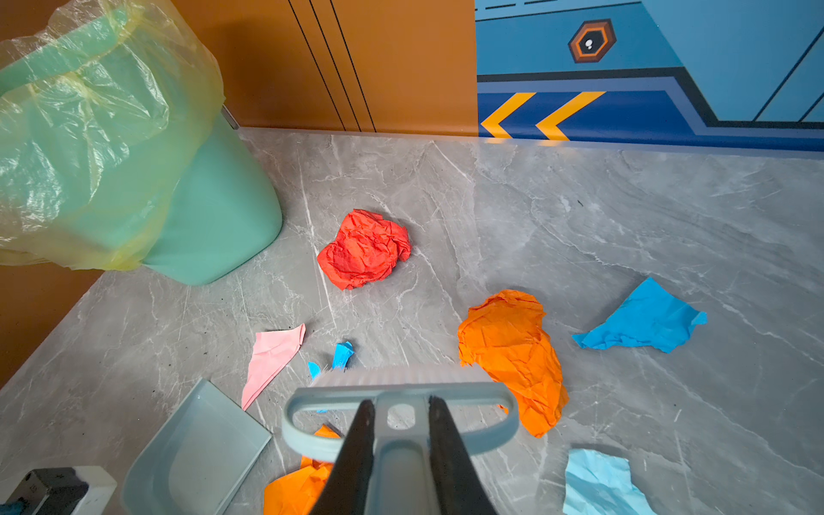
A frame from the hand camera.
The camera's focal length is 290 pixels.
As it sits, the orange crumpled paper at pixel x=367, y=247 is 3.4 centimetres tall.
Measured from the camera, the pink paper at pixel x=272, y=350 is 35.4 centimetres away.
